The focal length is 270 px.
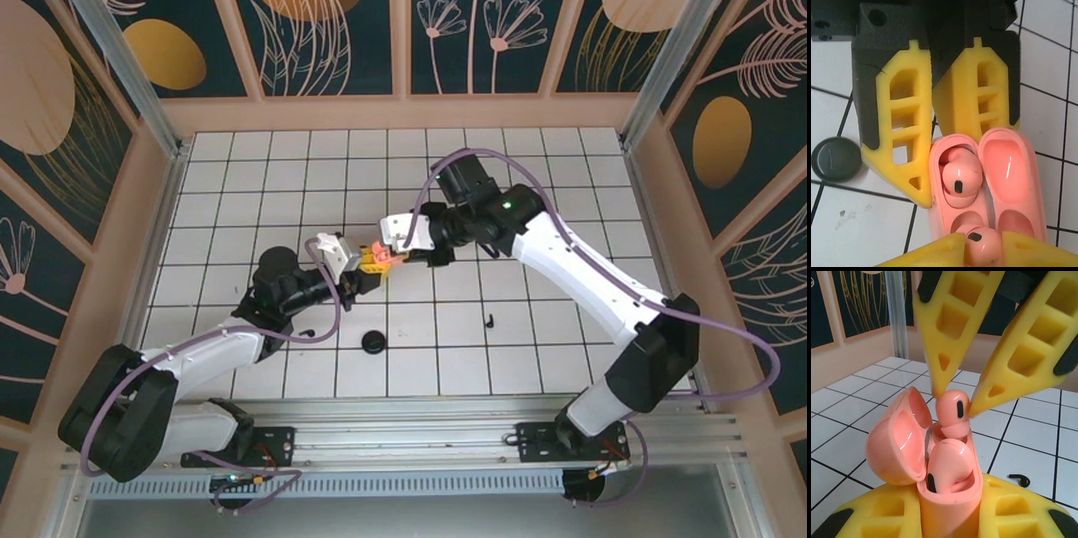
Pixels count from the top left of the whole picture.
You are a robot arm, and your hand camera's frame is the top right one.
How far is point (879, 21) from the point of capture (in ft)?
0.318

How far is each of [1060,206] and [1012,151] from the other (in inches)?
12.45

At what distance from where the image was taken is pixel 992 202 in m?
0.100

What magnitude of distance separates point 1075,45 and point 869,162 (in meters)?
0.468

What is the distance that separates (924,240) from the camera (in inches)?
12.10

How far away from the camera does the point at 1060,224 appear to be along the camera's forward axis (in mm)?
358

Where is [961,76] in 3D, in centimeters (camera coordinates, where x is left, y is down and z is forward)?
(-0.7, -2.3, 11.1)

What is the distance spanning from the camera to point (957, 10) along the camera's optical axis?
0.352ft

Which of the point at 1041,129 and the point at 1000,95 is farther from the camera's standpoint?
the point at 1041,129

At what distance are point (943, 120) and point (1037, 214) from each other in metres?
0.066

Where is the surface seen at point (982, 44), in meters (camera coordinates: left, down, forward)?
(-0.015, -0.034, 0.106)

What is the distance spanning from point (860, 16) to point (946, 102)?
1.99 inches

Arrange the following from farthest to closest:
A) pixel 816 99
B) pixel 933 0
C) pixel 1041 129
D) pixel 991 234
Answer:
pixel 1041 129 → pixel 816 99 → pixel 933 0 → pixel 991 234

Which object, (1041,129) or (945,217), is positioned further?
(1041,129)

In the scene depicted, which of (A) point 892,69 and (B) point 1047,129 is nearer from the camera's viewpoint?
(A) point 892,69

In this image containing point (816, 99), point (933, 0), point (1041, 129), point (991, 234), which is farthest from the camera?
point (1041, 129)

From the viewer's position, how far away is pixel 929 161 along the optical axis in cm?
10.4

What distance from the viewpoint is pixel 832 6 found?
0.102 metres

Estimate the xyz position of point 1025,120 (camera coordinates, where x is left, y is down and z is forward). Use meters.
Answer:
(-0.118, -0.019, 0.387)

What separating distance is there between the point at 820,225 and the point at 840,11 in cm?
24.4

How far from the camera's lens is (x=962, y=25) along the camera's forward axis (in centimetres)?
10.5

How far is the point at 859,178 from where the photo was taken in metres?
0.308

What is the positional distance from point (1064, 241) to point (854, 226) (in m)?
0.272
